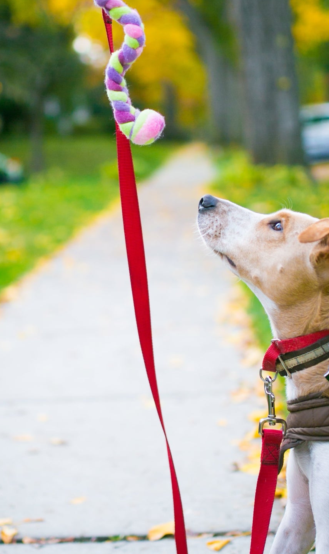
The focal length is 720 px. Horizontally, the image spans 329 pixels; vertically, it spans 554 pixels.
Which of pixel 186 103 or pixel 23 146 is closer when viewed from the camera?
pixel 23 146

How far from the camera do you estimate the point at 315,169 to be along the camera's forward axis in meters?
21.7

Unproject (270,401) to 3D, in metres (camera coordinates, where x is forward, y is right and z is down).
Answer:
(2.26, 0.34, 0.39)

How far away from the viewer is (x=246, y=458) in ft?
12.6

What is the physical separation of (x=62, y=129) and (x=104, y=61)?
11628mm

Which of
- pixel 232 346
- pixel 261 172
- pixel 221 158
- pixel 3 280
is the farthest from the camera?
pixel 221 158

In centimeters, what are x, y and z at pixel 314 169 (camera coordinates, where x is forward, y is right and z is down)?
(2174, 448, -318)

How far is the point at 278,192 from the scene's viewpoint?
38.6 ft

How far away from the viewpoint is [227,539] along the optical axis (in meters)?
3.07

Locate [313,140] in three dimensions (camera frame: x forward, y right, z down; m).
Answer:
(23.71, 4.82, -4.42)

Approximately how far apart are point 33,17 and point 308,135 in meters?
9.56

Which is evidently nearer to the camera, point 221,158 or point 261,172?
point 261,172

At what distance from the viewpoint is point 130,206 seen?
2.26 metres

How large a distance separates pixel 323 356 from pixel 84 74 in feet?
90.5

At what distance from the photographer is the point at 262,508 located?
2259 millimetres

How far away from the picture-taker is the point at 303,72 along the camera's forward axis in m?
42.9

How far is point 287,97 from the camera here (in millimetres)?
14150

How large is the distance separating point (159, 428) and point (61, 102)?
98.9 ft

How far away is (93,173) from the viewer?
27717 millimetres

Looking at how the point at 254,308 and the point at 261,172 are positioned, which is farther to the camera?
the point at 261,172

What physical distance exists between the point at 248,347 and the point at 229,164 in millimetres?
13980

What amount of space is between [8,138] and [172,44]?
10728 mm

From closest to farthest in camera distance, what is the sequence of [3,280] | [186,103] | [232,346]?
[232,346] → [3,280] → [186,103]
